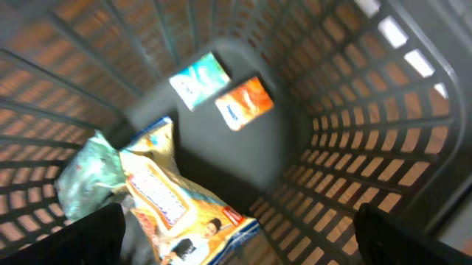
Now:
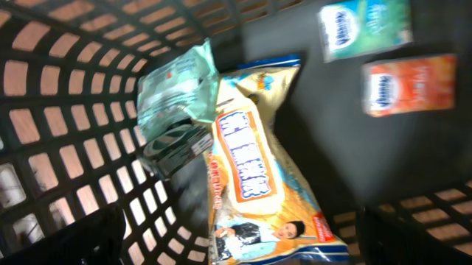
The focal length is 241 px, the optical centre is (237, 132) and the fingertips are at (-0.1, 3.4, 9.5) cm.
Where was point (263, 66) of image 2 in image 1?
[147, 131]
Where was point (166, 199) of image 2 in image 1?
out of view
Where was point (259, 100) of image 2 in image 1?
[153, 154]
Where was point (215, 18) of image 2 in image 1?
[98, 116]
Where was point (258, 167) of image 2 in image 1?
[171, 198]
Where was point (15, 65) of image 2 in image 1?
out of view
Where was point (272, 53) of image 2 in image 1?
[152, 119]
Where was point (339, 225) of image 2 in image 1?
[253, 211]
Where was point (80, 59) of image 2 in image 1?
out of view
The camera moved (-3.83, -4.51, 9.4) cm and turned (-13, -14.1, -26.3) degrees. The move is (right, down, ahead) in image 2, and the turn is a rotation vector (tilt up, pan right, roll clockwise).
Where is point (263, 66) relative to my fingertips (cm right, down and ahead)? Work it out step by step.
In image 1: (147, 131)
Lens distortion: small
With the camera's turn undone = (147, 131) rotated by (13, 14.1, 26.3) degrees = (228, 52)
Parallax in x = 228 - 263 = -35 px
Pixels from centre = 228 - 237 = -9 px
Depth = (focal length · move right - pixels from centre · move ahead) / parallax = (241 · (-3.83) - (-9) · 9.4) / (-35) = (-923.03 - (-84.6)) / (-35) = -838.43 / (-35) = 24.0 cm
Right of the camera = (x - centre x) · depth / focal length = (263 - 237) · 24.0 / 241 = 2.6 cm
Down from the camera = (y - centre y) · depth / focal length = (66 - 132) · 24.0 / 241 = -6.6 cm
Offset = (right, down, depth) - fingertips = (2.6, -6.6, 24.0) - (-0.1, 3.4, 9.5) = (2.7, -10.0, 14.5) cm
Is that point where the fingertips would close? no
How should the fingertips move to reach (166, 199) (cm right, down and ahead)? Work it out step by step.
In image 1: out of view, so can't triangulate
Depth by eye ≈ 29.1 cm
Right of the camera ≈ -8.7 cm
Down from the camera ≈ 8.2 cm
Offset = (right, down, depth) - fingertips = (-8.7, 8.2, 29.1) - (-0.1, 3.4, 9.5) = (-8.6, 4.8, 19.6) cm
Is that point where the fingertips would close? no
